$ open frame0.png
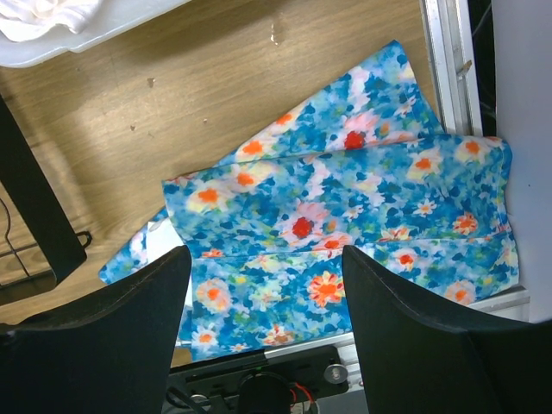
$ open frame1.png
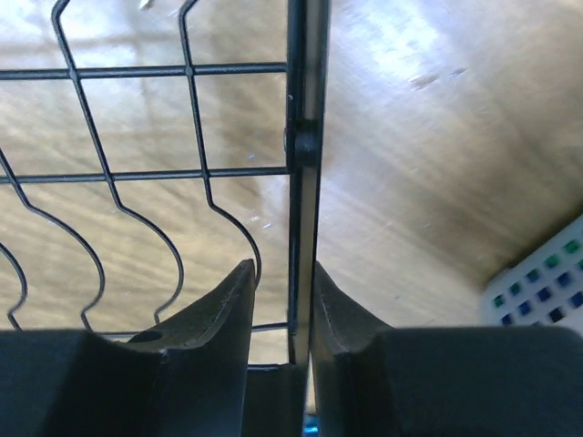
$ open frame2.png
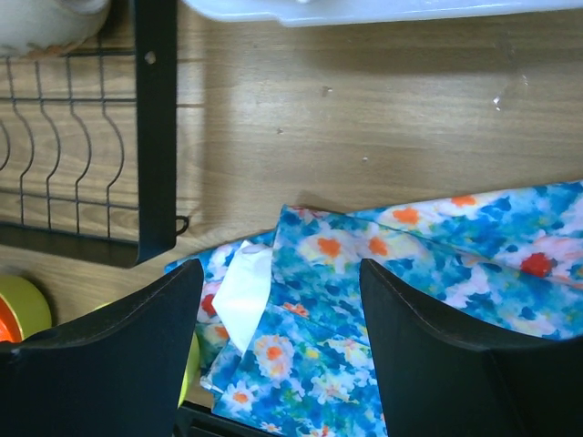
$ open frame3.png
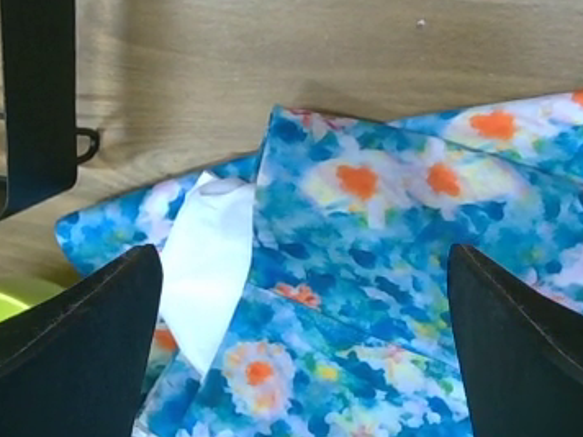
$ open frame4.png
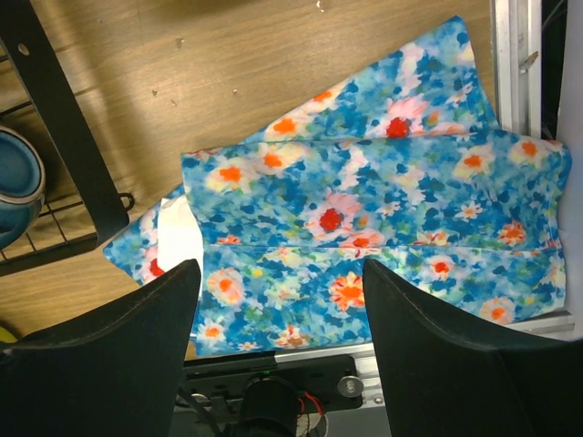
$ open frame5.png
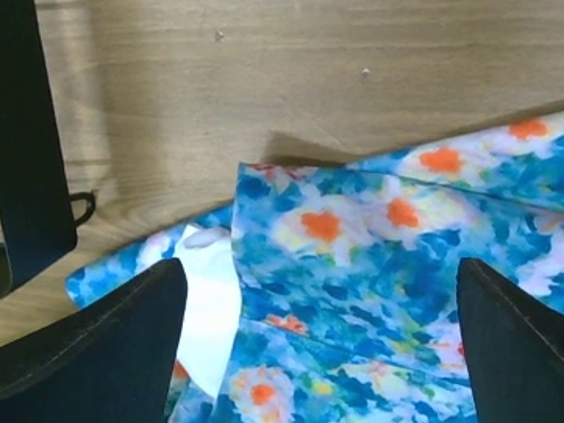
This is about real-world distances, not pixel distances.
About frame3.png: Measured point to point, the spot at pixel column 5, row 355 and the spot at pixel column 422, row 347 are 22.7 cm apart.
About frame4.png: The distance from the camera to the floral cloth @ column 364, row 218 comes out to 31.7 cm.
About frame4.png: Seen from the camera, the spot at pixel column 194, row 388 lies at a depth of 41.8 cm.
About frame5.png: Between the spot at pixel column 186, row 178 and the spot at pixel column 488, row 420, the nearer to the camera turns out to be the spot at pixel column 488, row 420.
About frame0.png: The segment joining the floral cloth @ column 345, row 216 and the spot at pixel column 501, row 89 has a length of 19.8 cm.
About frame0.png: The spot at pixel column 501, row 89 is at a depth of 33.0 cm.
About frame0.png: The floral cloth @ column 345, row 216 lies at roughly 33.4 cm from the camera.
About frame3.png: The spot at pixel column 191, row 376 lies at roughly 33.0 cm from the camera.
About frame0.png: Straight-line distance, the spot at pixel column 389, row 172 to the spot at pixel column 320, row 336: 19.1 cm.
